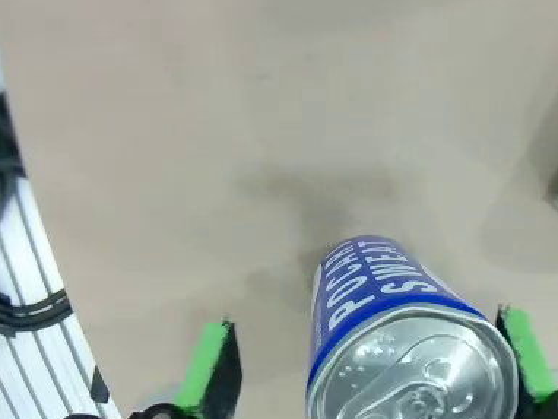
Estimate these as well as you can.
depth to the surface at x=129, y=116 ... 0.24 m
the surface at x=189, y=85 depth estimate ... 0.24 m
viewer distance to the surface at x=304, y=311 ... 0.24 m
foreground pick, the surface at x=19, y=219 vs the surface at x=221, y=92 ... The surface at x=221, y=92
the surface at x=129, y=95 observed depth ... 0.24 m
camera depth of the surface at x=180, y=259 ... 0.24 m
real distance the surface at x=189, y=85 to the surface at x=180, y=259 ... 0.08 m
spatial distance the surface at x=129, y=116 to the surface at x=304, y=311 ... 0.12 m
